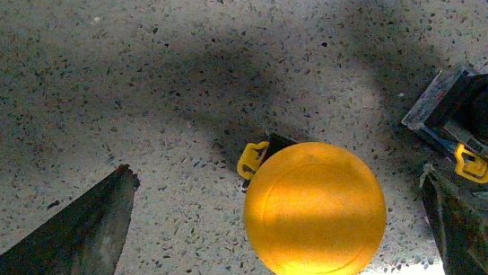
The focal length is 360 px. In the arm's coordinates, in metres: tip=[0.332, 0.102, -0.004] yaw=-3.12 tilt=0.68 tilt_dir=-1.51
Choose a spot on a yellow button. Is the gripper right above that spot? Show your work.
Yellow button: pixel (315, 212)
Spot straight below the gripper: (275, 179)
Gap right in the image: about 0.010 m
Gap up in the image: about -0.008 m
Image right, in the arm's axes = (cos(yaw), sin(yaw)) = (cos(-3.12), sin(-3.12)) = (-1.000, -0.022)
Image up, in the arm's axes = (-sin(yaw), cos(yaw)) = (0.022, -1.000)
Move = gap right * image right + gap up * image up = 0.010 * (-1.000, -0.022) + (-0.008) * (0.022, -1.000) = (-0.010, 0.008) m
Target = tip + move = (0.332, 0.102) + (-0.010, 0.008) = (0.322, 0.110) m
Length of the move = sqrt((-0.010)^2 + 0.008^2) = 0.013 m
Lined up (within 0.02 m)? 0.013 < 0.02, so yes
